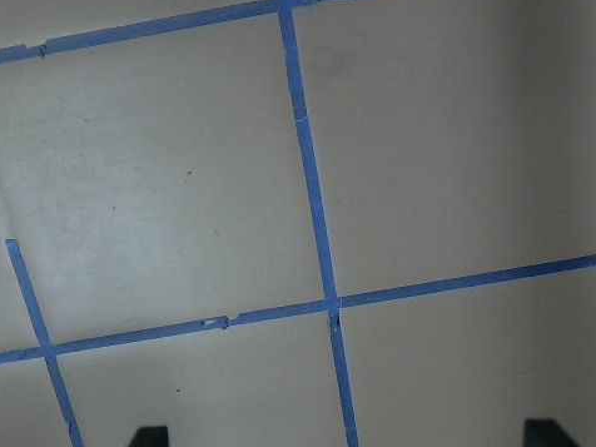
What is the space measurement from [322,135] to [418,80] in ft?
0.276

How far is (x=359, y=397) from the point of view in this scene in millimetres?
524

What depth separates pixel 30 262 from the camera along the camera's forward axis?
48.2 cm

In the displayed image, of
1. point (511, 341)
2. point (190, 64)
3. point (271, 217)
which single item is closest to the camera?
point (190, 64)

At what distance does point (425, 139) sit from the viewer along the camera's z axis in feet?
1.502

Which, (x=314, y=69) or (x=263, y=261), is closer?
(x=314, y=69)

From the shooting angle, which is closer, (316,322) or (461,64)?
(461,64)

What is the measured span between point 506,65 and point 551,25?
4.2 centimetres

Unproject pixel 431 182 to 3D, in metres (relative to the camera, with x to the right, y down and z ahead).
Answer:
(0.107, -0.033, 0.468)

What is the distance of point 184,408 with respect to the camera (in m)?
0.524

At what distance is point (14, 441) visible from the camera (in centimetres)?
53.1

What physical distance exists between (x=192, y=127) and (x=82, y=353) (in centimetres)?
22.3

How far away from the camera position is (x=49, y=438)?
1.742 ft

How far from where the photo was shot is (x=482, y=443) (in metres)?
0.539

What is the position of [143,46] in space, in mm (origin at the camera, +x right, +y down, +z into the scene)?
(-115, -132, 435)

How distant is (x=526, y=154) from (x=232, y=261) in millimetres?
252

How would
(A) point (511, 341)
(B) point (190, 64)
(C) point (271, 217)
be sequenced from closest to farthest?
1. (B) point (190, 64)
2. (C) point (271, 217)
3. (A) point (511, 341)

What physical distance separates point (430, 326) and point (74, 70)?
354 millimetres

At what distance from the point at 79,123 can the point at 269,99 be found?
0.486ft

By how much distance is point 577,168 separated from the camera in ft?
1.529

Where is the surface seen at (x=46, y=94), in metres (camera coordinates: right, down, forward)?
(-0.191, -0.098, 0.444)

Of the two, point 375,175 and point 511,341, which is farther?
point 511,341

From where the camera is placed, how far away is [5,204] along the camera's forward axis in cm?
46.8
